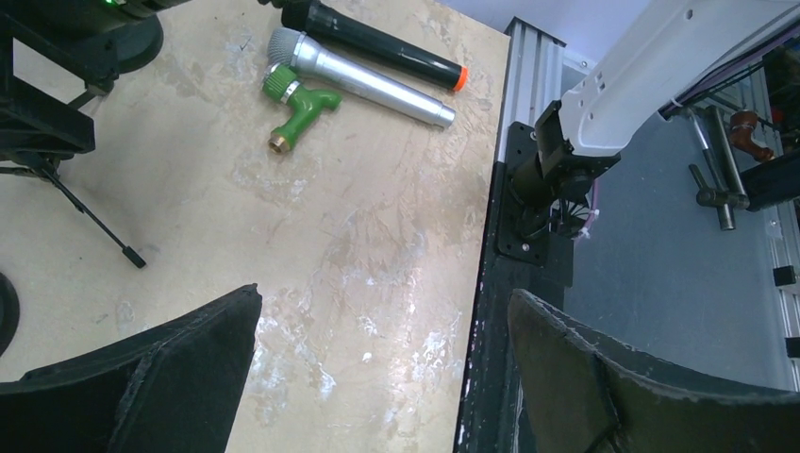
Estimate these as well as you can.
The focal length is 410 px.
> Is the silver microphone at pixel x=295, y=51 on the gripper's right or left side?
left
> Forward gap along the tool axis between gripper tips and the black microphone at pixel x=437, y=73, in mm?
Something like 426 mm.
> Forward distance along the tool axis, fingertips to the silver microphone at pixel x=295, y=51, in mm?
About 365 mm.
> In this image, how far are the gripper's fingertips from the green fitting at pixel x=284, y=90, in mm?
369 mm.
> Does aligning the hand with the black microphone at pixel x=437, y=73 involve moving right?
Yes.
